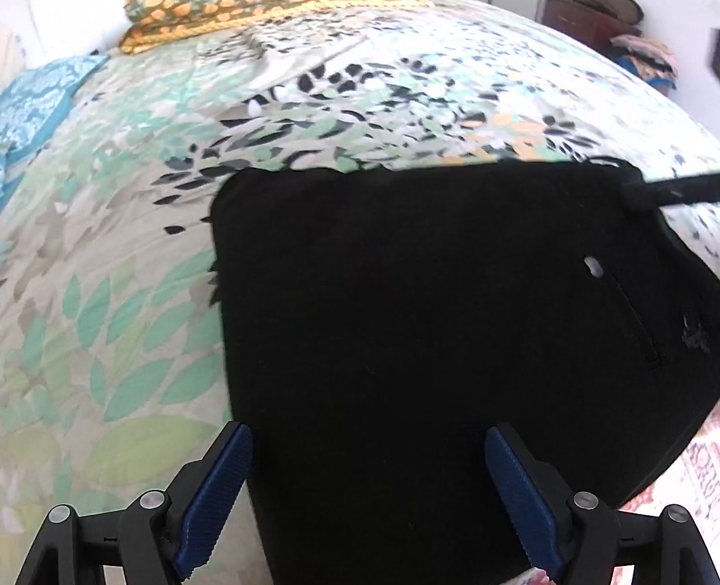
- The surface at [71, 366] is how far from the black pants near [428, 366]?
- 23.7 centimeters
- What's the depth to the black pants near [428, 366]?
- 14.2 centimeters
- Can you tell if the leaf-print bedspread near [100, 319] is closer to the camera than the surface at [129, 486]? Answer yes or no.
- no
